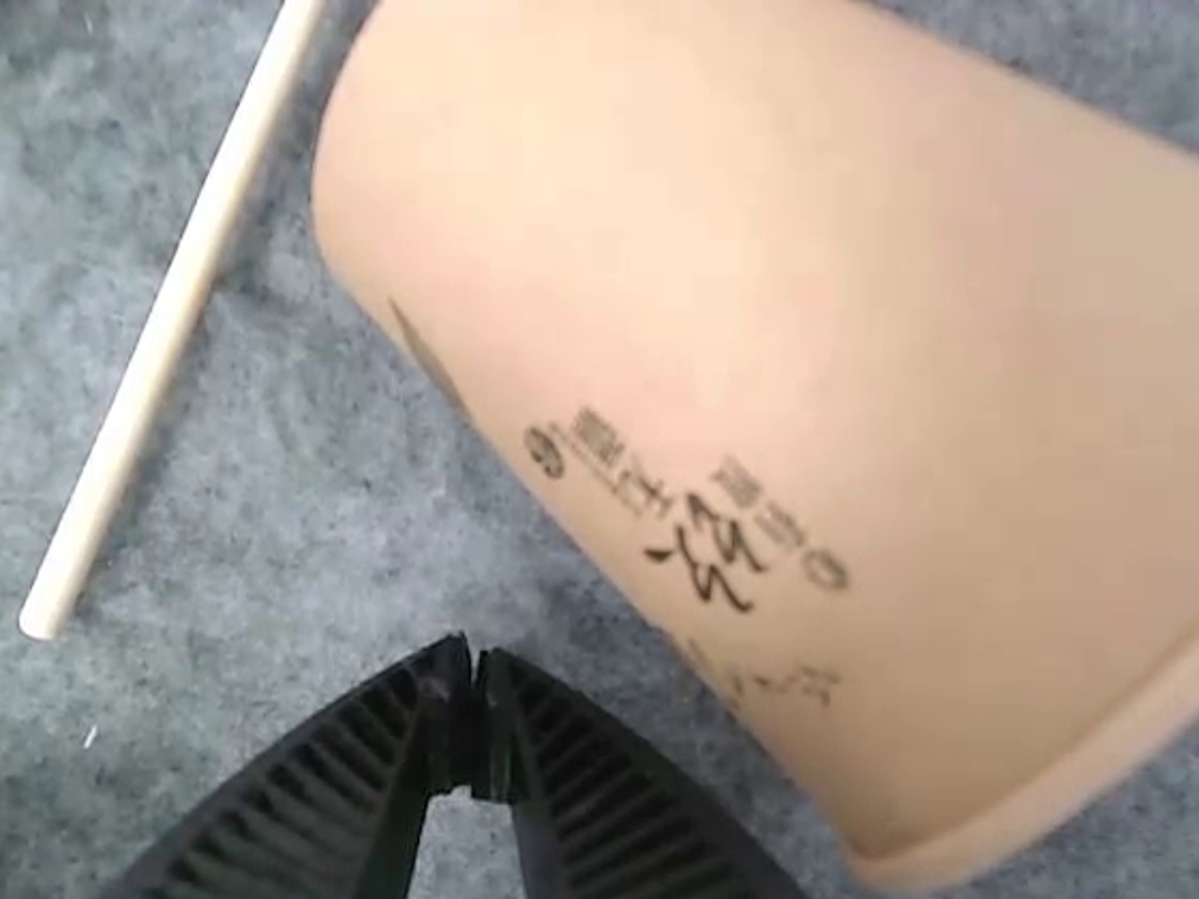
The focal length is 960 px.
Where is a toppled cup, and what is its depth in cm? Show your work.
Position in the image: (739, 341)
Edges: (580, 544), (1081, 105)
Apparent size = sqrt((1081 - 580)^2 + (544 - 105)^2) = 666 px
True size: about 5.7 cm
Distance = focal length * true size / apparent size = 960 * 5.7 / 666 = 8.2 cm
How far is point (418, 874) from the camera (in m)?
0.132
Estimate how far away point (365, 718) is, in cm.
11.0
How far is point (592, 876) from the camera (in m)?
0.087
